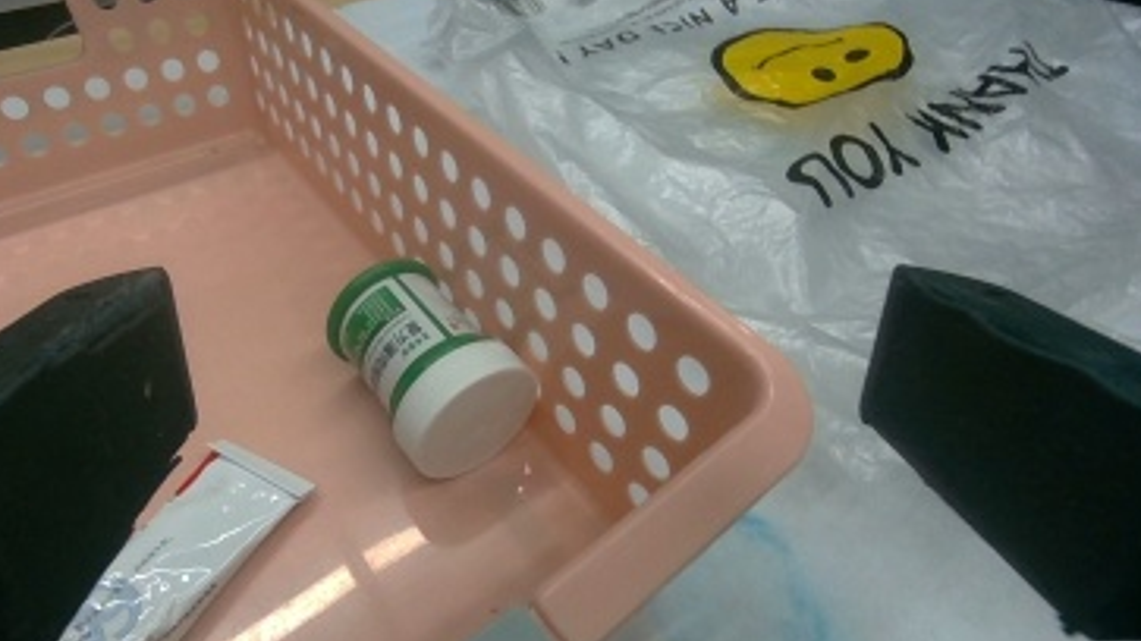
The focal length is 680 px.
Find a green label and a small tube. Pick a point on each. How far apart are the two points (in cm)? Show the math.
Green label: pixel (391, 340), depth ≈ 18.7 cm
Small tube: pixel (165, 576), depth ≈ 16.8 cm
Gap in the image plane ≈ 7.9 cm
Depth gap = 18.7 - 16.8 = 1.9 cm
Straight-line distance = sqrt(gap in the image plane^2 + depth gap^2) = sqrt(7.9^2 + 1.9^2) = 8.1 cm
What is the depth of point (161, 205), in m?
0.279
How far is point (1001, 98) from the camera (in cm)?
33.2
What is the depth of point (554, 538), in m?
0.186
